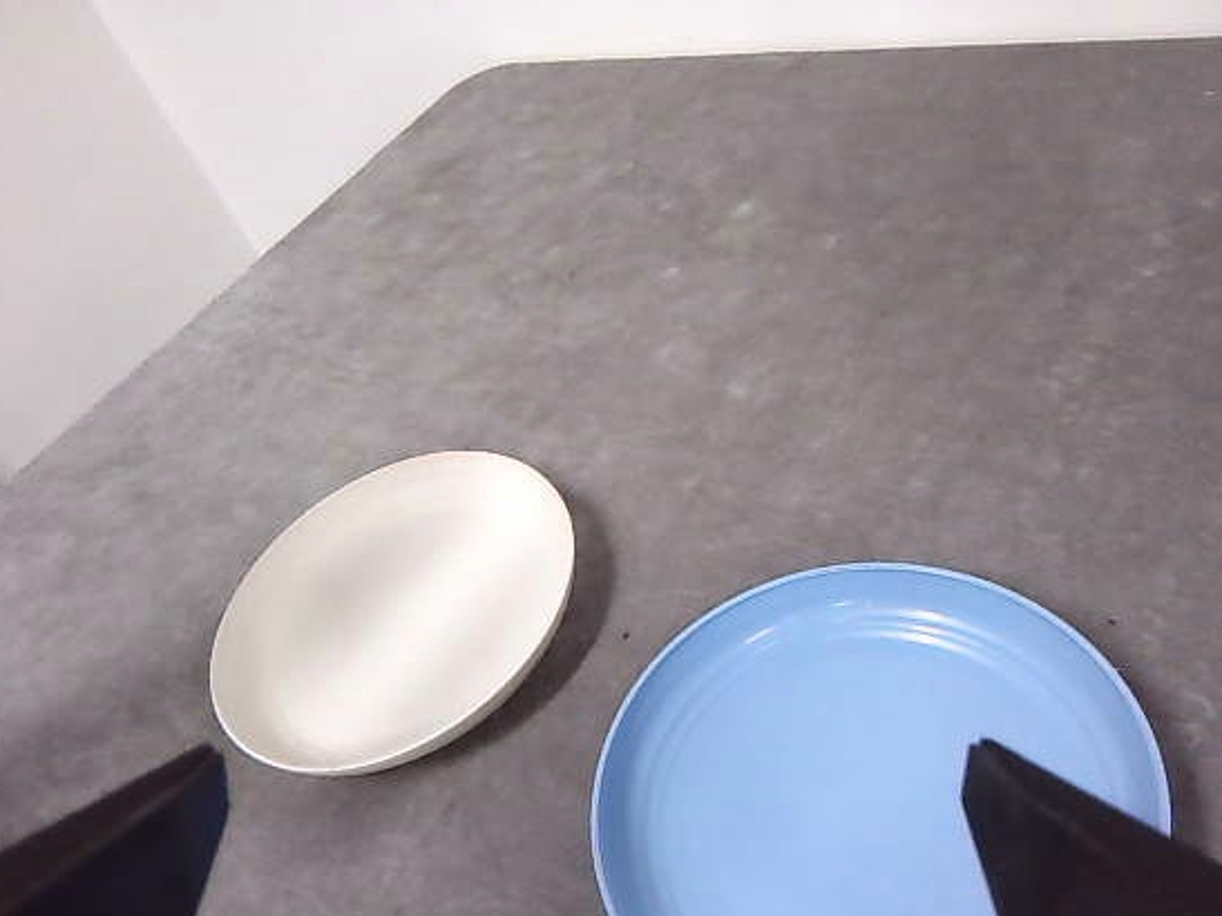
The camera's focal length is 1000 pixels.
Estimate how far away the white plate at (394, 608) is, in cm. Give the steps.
Real size ≈ 19.9 cm
Opposite edges: (222, 730), (564, 502)
Size in the image = √((564 − 222)² + (730 − 502)²) = 411 px
Depth = focal length × real size / size in the image = 1000 × 19.9 / 411 = 48.4 cm
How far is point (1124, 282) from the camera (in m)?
0.51
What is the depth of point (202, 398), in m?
0.75
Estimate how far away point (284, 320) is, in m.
0.79
